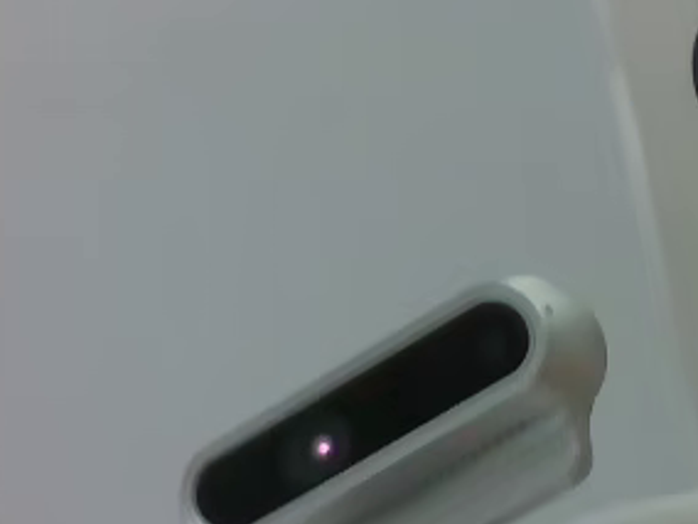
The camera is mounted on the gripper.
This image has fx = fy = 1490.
Checking: how far is the spot at pixel x=106, y=377 from my camera right now? Answer in a sentence.

The range from the camera to the spot at pixel x=106, y=377 is 32.9 inches.

What distance separates the spot at pixel x=318, y=225 from the camera? Answer in a sentence.

The depth at the spot at pixel x=318, y=225 is 32.0 inches.

how far between the spot at pixel x=318, y=225 and the spot at pixel x=151, y=274
Answer in a sentence.

A straight line from the spot at pixel x=318, y=225 to the spot at pixel x=151, y=274 would be 3.9 inches long.

Calculate the distance from the spot at pixel x=564, y=269 to the spot at pixel x=333, y=156. Answer in a sentence.

A string stretched from the spot at pixel x=564, y=269 to the spot at pixel x=333, y=156 would measure 5.6 inches.

I'd like the distance from the camera to the spot at pixel x=185, y=43. Answer in a sentence.

The distance between the camera and the spot at pixel x=185, y=43 comes out to 33.7 inches.

I'd like the distance from the camera to the spot at pixel x=581, y=202. Answer in a sentence.

In camera coordinates, the spot at pixel x=581, y=202 has a depth of 30.3 inches.

Can you measure the spot at pixel x=106, y=377 to the spot at pixel x=581, y=202? Answer in a sentence.

Measured point to point, the spot at pixel x=106, y=377 and the spot at pixel x=581, y=202 are 10.9 inches apart.

What's the depth of the spot at pixel x=151, y=274 in this frame? Answer in a sentence.

The distance between the lens and the spot at pixel x=151, y=274 is 33.0 inches.

